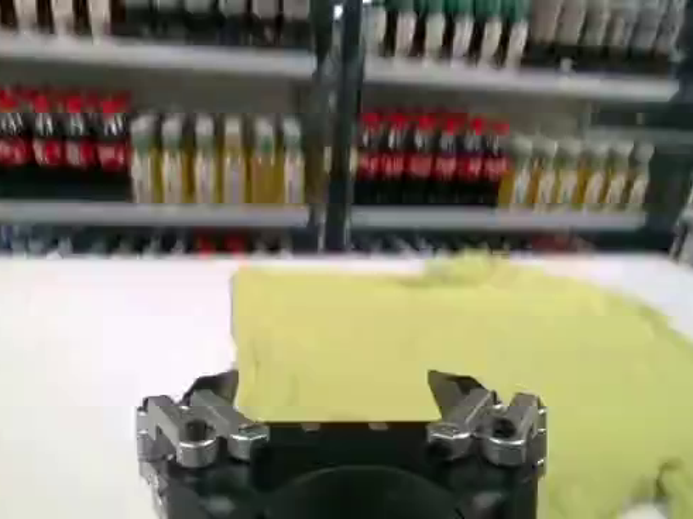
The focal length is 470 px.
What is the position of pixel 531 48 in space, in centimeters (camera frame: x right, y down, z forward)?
(45.1, -51.8, 118.6)

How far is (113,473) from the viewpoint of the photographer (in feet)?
0.87

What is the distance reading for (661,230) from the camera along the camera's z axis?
1.38 metres

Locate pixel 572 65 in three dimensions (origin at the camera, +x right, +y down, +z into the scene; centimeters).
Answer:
(56.4, -48.7, 122.1)

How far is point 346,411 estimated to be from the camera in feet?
1.13

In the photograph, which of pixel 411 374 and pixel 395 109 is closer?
pixel 411 374

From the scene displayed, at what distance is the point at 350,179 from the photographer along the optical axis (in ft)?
3.53

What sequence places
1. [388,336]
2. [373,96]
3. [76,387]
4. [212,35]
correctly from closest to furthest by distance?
[76,387]
[388,336]
[212,35]
[373,96]

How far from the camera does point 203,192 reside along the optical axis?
1.06 m

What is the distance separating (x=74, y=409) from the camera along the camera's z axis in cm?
30.7

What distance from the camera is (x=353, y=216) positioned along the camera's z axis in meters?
1.12

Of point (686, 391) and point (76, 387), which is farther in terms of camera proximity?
point (686, 391)

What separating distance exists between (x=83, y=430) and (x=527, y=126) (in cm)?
126.6

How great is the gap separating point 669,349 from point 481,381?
0.23 metres

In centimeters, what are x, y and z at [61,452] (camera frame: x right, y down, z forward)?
(-17.8, 12.1, 27.4)

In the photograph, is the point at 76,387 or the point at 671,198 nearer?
the point at 76,387

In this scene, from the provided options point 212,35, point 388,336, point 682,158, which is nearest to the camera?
point 388,336

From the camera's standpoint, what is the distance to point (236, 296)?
1.582 feet

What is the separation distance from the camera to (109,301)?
1.463 feet

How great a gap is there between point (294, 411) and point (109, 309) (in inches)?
8.67

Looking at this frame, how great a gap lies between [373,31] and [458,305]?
0.78 m

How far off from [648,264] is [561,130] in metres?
0.71

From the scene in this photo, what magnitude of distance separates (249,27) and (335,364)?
87.1cm
